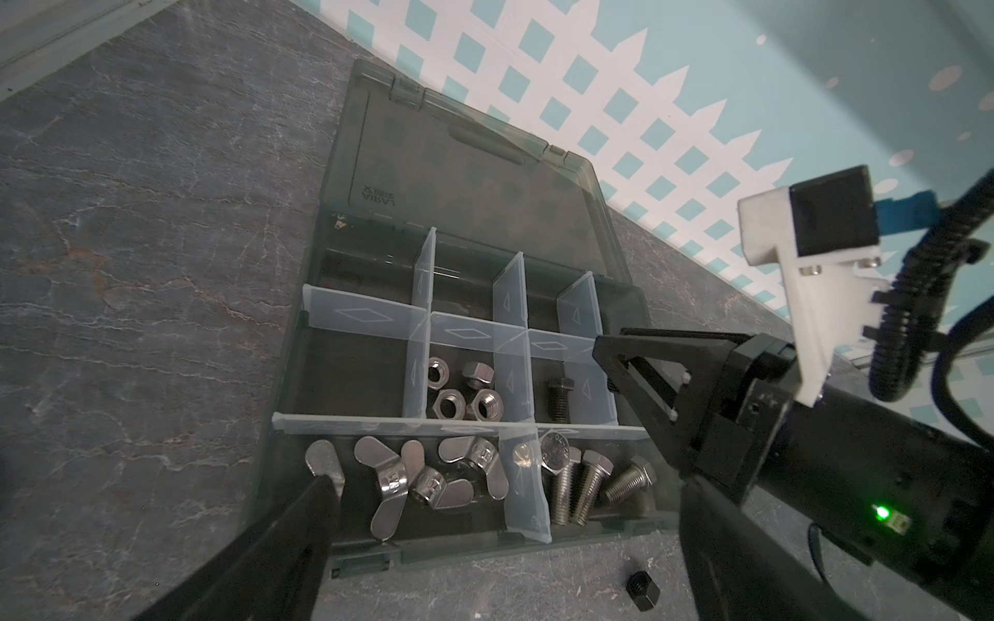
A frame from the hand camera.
Quick one: tapping the black nut at (643, 591) to move it farther from the hex nut at (478, 371). left or right side, as seen in the image?
left
In pixel coordinates where y counts downward from the top row, which of the black nut at (643, 591) or the hex nut at (478, 371) has the larger y value?
the black nut
For someone facing the camera, would it be right to tell them the hex nut at (478, 371) is on their left compared to the black nut at (643, 591)?
no
Would the lid at (429, 164) have a smaller row number than the hex nut at (478, 371) in an image array where row 0 is the top?
yes
